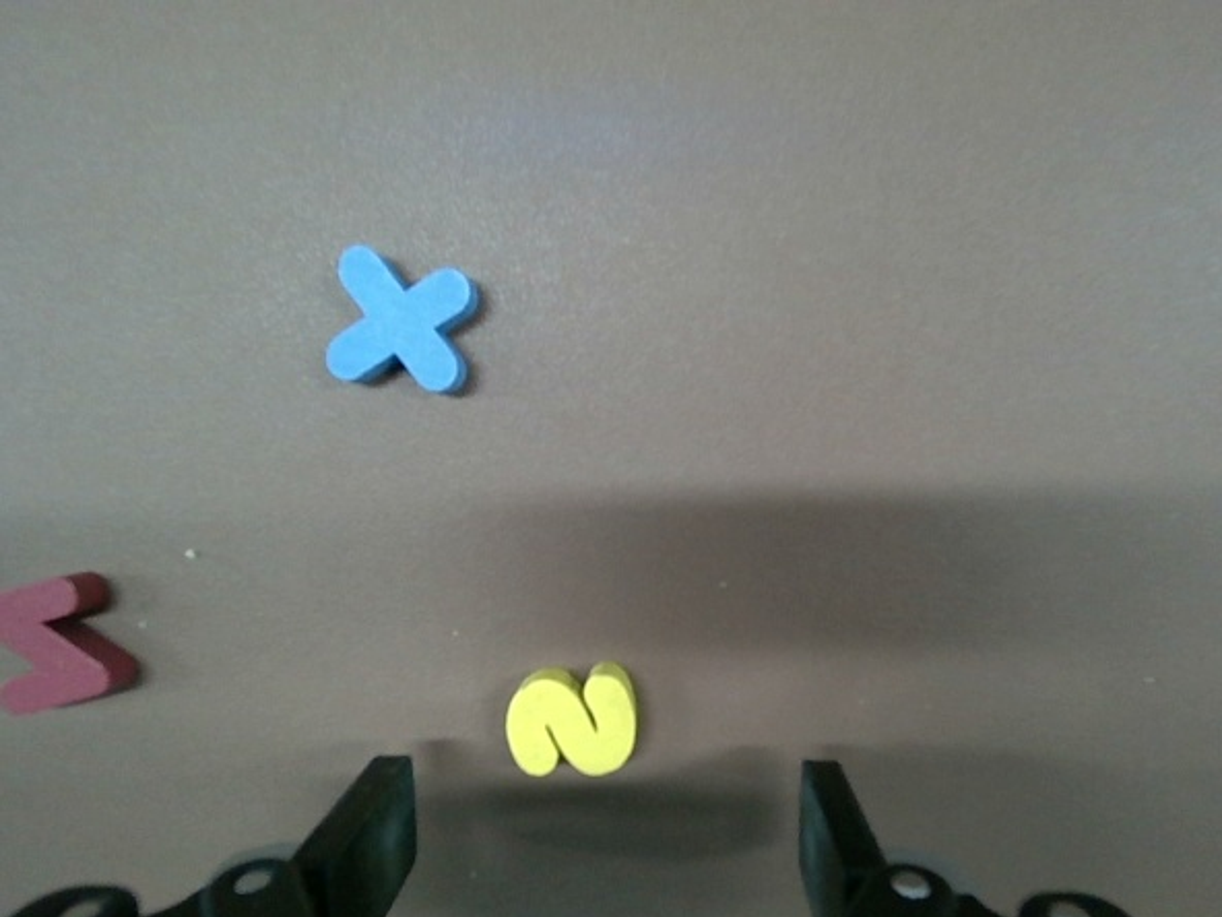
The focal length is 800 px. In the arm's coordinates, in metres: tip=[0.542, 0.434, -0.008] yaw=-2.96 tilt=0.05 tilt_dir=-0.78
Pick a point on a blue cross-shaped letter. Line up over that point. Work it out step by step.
Blue cross-shaped letter: pixel (405, 325)
Spot straight below the gripper: (613, 789)
Offset right in the picture: about -0.035 m
Offset up in the picture: about 0.094 m
Picture right, in the arm's axes = (cos(yaw), sin(yaw)) = (cos(-2.96), sin(-2.96)) = (-0.984, -0.181)
Picture up, in the arm's axes = (-sin(yaw), cos(yaw)) = (0.181, -0.984)
Move = offset right * picture right + offset up * picture up = -0.035 * (-0.984, -0.181) + 0.094 * (0.181, -0.984) = (0.051, -0.086) m
New position = tip + move = (0.542, 0.434) + (0.051, -0.086) = (0.593, 0.348) m
Distance to move = sqrt(0.051^2 + (-0.086)^2) = 0.100 m
Lined up already (within 0.02 m)? 0.100 >= 0.02, so no
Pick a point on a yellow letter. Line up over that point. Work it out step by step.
Yellow letter: pixel (558, 717)
Spot straight below the gripper: (613, 789)
Offset right in the picture: about -0.010 m
Offset up in the picture: about 0.020 m
Picture right, in the arm's axes = (cos(yaw), sin(yaw)) = (cos(-2.96), sin(-2.96)) = (-0.984, -0.181)
Picture up, in the arm's axes = (-sin(yaw), cos(yaw)) = (0.181, -0.984)
Move = offset right * picture right + offset up * picture up = -0.010 * (-0.984, -0.181) + 0.020 * (0.181, -0.984) = (0.013, -0.018) m
New position = tip + move = (0.542, 0.434) + (0.013, -0.018) = (0.555, 0.416) m
Distance to move = sqrt(0.013^2 + (-0.018)^2) = 0.022 m
Lined up already (within 0.02 m)? 0.022 >= 0.02, so no
